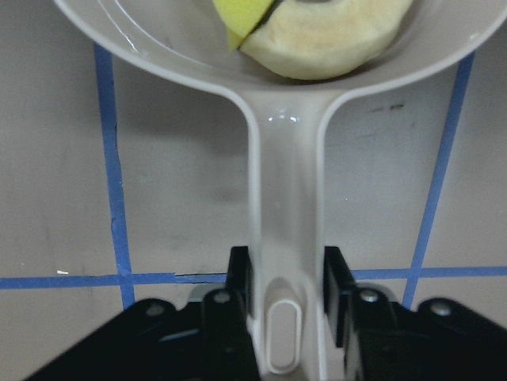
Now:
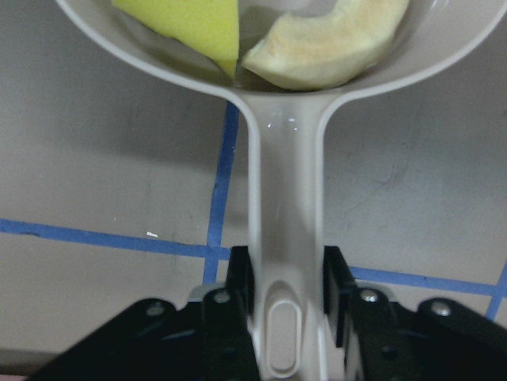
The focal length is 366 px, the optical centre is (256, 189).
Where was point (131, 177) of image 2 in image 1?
[27, 224]
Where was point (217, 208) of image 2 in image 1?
[119, 240]
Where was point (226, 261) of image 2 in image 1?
[140, 285]
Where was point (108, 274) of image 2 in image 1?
[31, 312]
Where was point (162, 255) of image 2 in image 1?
[77, 289]
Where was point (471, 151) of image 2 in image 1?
[366, 148]
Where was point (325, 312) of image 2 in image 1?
on the gripper
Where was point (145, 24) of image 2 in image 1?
out of view
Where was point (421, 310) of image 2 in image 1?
on the gripper
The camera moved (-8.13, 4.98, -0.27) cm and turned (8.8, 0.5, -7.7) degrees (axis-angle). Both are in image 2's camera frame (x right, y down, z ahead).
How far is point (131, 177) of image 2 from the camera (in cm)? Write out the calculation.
In image 1: (27, 224)
Lens distortion: small
With the camera's turn undone = (27, 224) rotated by (-8.8, -0.5, 7.7) degrees = (11, 250)
Disparity in x = 11 − 131 = -120 px
Pixels from centre = 11 − 256 = -245 px
Depth = (focal length × move right − pixels from centre × move ahead) / disparity = (366 × (-8.13) − (-245) × (-0.27)) / (-120) = (-2975.58 − 66.15) / (-120) = -3041.73 / (-120) = 25.3 cm
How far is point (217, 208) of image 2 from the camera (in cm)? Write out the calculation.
In image 1: (119, 240)
Lens distortion: small
With the camera's turn undone = (119, 240) rotated by (-8.8, -0.5, 7.7) degrees = (102, 279)
Disparity in x = 102 − 217 = -115 px
Pixels from centre = 102 − 256 = -154 px
Depth = (focal length × move right − pixels from centre × move ahead) / disparity = (366 × (-8.13) − (-154) × (-0.27)) / (-115) = (-2975.58 − 41.58) / (-115) = -3017.16 / (-115) = 26.2 cm
